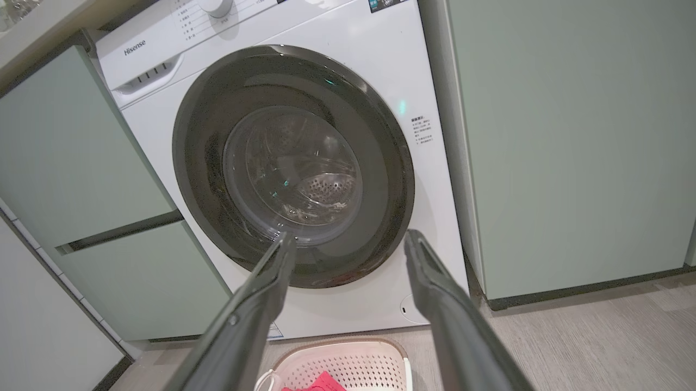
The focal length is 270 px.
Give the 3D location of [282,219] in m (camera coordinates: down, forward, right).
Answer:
(0.052, 0.626, -0.153)

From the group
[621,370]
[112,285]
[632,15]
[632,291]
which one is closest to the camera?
[632,15]

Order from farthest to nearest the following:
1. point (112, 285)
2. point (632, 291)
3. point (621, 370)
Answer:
point (112, 285), point (632, 291), point (621, 370)

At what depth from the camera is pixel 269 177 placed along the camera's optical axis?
22.94 inches

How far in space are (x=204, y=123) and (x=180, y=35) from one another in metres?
0.154

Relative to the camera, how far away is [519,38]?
0.394 m

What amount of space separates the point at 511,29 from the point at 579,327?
637mm

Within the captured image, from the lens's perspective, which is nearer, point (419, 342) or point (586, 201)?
point (586, 201)

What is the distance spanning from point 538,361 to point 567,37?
2.000 feet

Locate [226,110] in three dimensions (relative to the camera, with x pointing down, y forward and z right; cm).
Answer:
(-16.2, 49.1, -22.5)

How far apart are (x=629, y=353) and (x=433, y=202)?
49.3 cm

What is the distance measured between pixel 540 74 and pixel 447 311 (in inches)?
19.52

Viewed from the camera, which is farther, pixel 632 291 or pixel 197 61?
pixel 632 291

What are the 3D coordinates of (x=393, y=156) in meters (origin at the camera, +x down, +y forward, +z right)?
(-0.070, 0.453, 0.077)

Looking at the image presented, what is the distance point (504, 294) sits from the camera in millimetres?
605

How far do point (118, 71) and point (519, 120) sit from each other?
0.744m

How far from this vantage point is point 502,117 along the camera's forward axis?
0.444 metres

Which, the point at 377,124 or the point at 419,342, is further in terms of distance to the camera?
the point at 419,342

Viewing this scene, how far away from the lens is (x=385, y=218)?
512mm

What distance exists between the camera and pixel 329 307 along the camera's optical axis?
0.697m

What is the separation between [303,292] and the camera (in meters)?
0.683

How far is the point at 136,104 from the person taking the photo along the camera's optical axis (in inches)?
20.37

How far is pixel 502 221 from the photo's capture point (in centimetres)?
52.8
